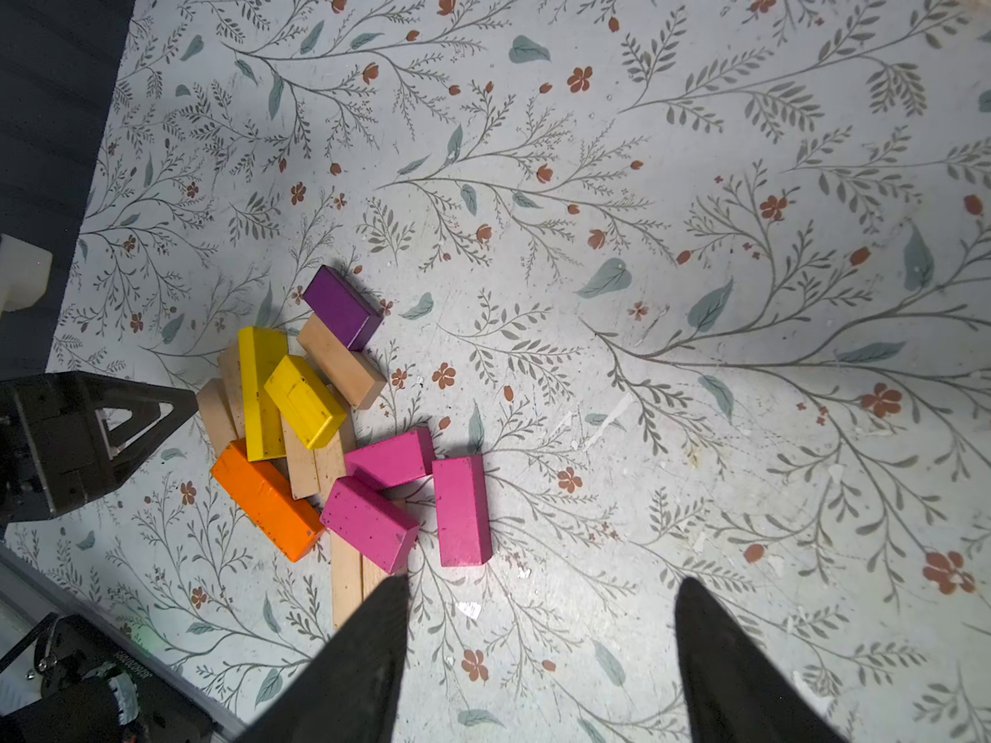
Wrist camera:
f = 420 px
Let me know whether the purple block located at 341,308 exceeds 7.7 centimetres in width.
No.
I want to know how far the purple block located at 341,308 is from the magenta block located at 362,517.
Straight line: 13.5 centimetres.
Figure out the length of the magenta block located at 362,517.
Looks like 6.3 centimetres.
